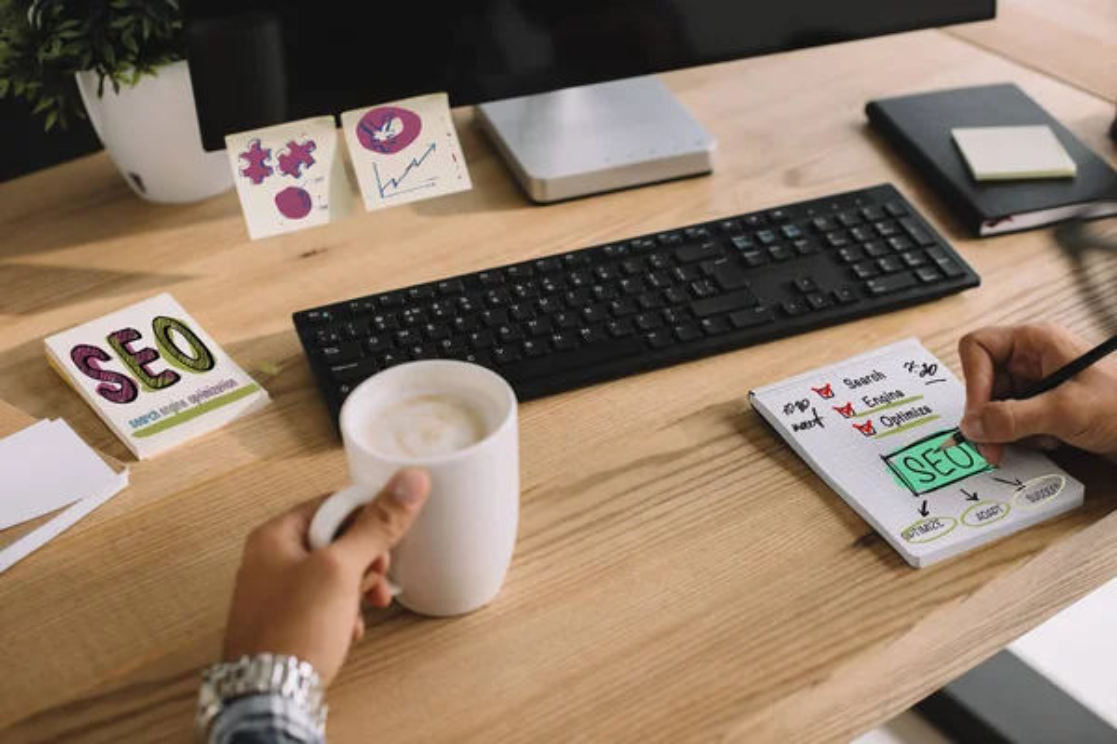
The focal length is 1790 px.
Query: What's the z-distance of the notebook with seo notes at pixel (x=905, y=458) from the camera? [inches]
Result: 40.5 inches
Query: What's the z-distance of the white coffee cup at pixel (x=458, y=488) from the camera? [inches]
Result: 35.0 inches
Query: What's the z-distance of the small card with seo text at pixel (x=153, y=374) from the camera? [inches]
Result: 42.4 inches
